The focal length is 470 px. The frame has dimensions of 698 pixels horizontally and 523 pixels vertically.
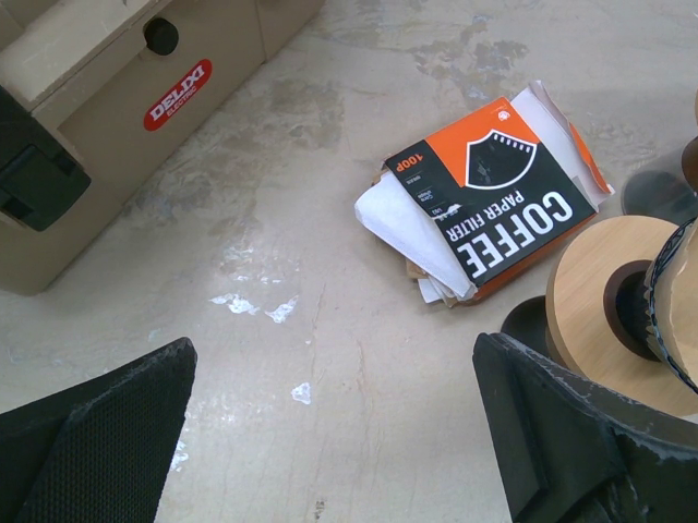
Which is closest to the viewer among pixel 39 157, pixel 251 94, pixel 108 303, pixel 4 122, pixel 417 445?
pixel 4 122

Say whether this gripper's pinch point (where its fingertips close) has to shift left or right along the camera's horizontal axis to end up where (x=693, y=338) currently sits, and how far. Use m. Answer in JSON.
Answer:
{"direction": "right", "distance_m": 0.139}

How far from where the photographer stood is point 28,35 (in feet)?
0.837

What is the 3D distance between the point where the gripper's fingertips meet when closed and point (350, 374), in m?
0.248

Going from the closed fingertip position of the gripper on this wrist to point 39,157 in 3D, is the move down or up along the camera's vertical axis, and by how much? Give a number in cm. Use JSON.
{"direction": "up", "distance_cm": 8.6}

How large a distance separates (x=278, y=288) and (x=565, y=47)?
403mm

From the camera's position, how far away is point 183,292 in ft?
1.325

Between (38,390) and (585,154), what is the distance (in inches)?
19.45

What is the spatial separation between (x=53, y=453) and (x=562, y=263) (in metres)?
0.263

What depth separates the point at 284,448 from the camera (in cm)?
36.8

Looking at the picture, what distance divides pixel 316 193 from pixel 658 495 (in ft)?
1.294

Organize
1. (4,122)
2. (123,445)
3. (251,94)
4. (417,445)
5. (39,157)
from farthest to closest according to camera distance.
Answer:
(251,94), (417,445), (39,157), (4,122), (123,445)

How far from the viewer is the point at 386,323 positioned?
15.79 inches

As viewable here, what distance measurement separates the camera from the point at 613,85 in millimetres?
486

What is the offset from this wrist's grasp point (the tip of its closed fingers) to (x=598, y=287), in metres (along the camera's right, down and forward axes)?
(0.148, -0.011, 0.119)

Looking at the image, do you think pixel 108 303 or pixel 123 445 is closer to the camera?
pixel 123 445

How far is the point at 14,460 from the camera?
0.069 metres

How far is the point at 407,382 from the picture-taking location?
0.386m

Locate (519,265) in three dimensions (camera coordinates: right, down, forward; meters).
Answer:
(0.139, 0.003, 0.377)

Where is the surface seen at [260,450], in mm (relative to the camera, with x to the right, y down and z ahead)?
(-69, 148, 367)

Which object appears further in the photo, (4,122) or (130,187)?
(130,187)

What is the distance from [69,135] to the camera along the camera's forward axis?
31.2 centimetres

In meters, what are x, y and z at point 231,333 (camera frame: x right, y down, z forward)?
(-0.097, 0.060, 0.394)

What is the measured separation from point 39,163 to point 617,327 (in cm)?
34.6

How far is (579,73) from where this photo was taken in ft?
1.607

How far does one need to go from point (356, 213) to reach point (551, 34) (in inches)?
12.67

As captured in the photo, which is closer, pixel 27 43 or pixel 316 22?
pixel 27 43
